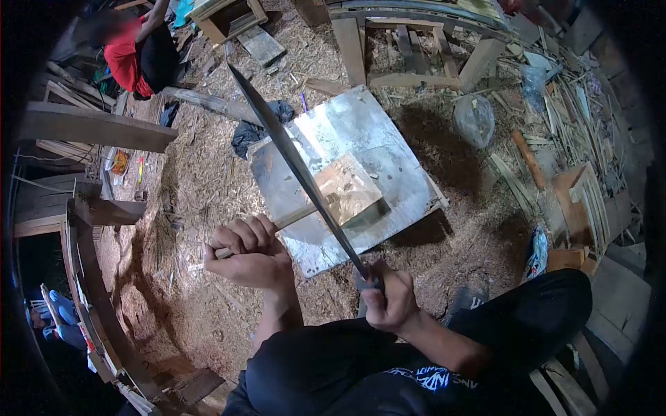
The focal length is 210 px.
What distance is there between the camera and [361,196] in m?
0.37

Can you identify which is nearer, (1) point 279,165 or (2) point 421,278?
(1) point 279,165

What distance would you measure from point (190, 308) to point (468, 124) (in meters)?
1.29

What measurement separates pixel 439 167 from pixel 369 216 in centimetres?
29.8

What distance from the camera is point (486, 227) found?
1.689 ft

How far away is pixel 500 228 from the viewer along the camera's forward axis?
19.80 inches

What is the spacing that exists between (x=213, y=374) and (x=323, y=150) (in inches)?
42.48

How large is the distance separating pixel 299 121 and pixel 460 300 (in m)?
0.66

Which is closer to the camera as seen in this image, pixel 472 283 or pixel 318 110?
pixel 318 110

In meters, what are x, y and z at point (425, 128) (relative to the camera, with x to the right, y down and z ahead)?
(0.259, -0.250, 0.546)

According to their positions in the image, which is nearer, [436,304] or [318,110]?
[318,110]

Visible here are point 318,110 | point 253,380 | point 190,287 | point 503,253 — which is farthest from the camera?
point 190,287

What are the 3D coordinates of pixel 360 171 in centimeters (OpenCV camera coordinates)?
(4.3, -7.5, 37.1)

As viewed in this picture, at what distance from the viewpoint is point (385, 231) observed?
1.316 ft

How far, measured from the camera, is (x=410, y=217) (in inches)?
15.54

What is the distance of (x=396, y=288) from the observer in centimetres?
24.0

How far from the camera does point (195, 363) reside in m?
0.67

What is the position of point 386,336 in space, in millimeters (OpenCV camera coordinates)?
(93, 227, 341)

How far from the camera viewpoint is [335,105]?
0.42 m

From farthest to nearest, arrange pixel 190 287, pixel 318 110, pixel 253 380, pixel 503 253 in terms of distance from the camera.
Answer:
pixel 190 287, pixel 503 253, pixel 318 110, pixel 253 380

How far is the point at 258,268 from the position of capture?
0.22 meters

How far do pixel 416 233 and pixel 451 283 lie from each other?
193 millimetres

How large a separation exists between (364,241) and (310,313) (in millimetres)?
349
